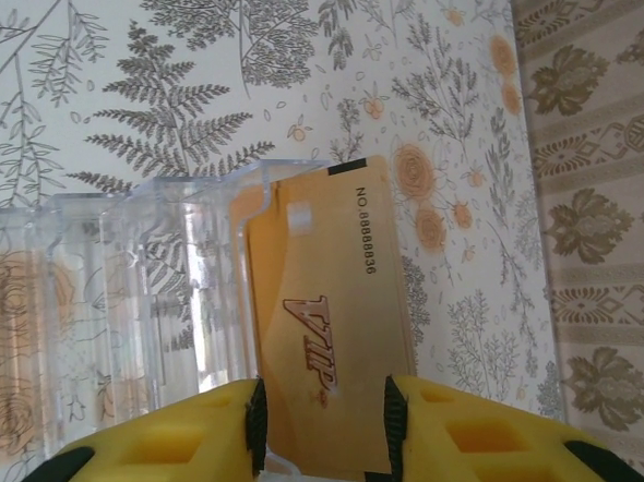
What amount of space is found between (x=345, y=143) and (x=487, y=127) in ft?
0.515

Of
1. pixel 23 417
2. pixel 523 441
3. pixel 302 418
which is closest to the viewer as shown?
pixel 523 441

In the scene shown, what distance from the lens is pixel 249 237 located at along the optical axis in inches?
5.35

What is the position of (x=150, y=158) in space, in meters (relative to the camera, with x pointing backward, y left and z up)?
(-0.198, 0.080, 0.039)

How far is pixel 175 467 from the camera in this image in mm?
58

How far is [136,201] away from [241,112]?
7.4 cm

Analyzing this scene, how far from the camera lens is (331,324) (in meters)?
0.124

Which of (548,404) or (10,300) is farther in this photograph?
(548,404)

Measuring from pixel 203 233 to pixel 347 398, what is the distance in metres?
0.118

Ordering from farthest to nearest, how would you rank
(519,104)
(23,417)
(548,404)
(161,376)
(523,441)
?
(519,104) > (548,404) > (161,376) > (23,417) > (523,441)

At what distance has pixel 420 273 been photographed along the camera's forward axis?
28.7cm

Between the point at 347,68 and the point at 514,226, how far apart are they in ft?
0.637

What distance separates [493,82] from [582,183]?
0.125 m

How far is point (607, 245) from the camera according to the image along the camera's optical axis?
369 mm

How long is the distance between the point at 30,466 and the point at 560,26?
514 mm

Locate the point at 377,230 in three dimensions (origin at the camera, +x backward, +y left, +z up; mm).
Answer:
(-121, -16, 3)

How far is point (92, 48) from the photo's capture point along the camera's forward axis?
190 mm

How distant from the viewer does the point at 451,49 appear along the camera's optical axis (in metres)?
0.343

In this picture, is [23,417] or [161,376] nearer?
[23,417]

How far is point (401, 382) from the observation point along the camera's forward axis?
0.282ft

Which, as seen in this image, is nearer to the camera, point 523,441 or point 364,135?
point 523,441

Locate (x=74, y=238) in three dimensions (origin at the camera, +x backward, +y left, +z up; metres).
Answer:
(-0.177, 0.103, 0.001)

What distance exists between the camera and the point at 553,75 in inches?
16.18
